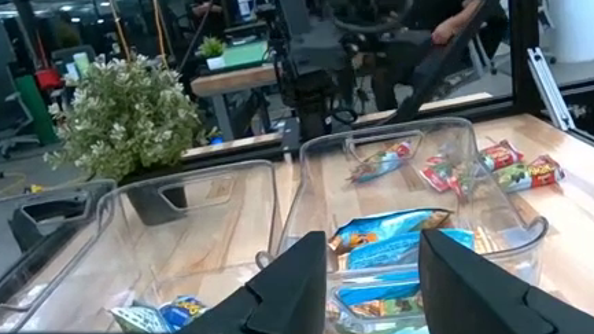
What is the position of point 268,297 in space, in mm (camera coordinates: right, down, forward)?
(-4, 21, 71)

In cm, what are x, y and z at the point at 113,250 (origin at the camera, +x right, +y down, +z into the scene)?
(-17.7, 8.1, 44.3)

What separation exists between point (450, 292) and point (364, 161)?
56.9 centimetres

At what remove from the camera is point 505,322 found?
0.199ft

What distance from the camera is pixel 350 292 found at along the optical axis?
0.348m

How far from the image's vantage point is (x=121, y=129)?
0.540 meters

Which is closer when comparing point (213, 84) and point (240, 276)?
point (240, 276)

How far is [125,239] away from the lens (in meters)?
0.475

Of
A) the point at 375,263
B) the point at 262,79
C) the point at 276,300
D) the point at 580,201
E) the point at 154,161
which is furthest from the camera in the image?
the point at 262,79

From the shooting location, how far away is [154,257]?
529 mm

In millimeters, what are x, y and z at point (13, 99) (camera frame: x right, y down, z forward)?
(-2286, -541, 3782)

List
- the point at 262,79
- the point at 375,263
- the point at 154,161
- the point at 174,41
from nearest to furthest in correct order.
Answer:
1. the point at 375,263
2. the point at 154,161
3. the point at 262,79
4. the point at 174,41

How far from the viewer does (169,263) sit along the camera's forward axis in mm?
509

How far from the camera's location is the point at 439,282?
0.283 feet

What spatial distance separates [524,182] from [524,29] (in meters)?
0.318

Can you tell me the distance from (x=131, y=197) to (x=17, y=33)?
3921 millimetres

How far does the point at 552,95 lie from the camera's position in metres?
0.655

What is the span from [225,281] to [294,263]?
382 mm

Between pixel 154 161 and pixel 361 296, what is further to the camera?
pixel 154 161

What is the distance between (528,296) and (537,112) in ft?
2.466

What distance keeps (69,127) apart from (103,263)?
207 mm

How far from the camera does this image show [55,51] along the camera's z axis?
3.723 m

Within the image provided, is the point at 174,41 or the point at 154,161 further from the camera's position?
the point at 174,41
